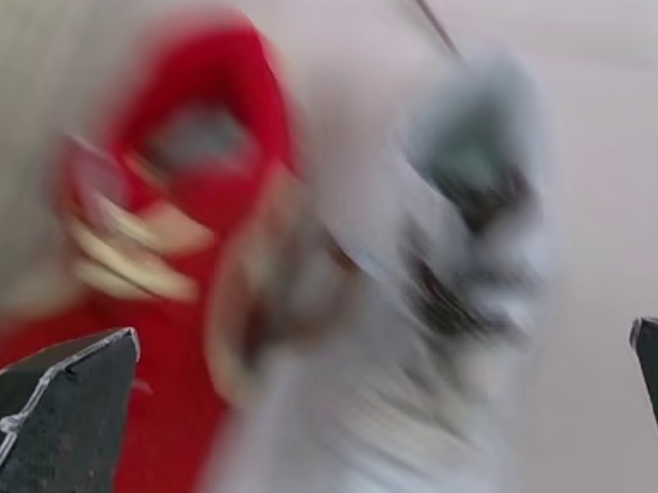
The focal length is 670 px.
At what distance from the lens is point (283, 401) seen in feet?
0.529

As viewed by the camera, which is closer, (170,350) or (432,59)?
(170,350)

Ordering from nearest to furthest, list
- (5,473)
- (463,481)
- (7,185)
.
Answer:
(5,473) < (463,481) < (7,185)

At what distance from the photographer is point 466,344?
15.2cm

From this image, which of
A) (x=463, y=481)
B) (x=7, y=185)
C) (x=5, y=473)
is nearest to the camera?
(x=5, y=473)

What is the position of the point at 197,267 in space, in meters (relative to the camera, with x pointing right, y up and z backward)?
(-0.031, -0.005, -0.160)

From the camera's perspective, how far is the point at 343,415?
5.97 inches

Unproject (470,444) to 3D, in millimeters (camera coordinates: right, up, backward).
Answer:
(32, -45, -151)

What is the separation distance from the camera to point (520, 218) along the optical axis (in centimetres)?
16.8

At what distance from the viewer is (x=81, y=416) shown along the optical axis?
0.262 feet

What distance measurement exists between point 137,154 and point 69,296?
0.136 ft

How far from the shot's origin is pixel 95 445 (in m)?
0.083

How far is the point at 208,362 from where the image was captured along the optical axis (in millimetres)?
164

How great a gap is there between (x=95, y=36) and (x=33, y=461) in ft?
0.724

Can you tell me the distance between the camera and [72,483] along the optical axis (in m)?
0.076

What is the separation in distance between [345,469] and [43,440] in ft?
0.291

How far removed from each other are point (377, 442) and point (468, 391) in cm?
2.4

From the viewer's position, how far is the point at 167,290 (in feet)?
0.514

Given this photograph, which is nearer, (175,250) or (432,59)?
(175,250)

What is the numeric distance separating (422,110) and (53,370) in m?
0.126

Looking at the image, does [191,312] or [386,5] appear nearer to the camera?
[191,312]

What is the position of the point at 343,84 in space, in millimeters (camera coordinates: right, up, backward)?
(5, 58, -247)

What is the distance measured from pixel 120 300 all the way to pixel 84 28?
143mm
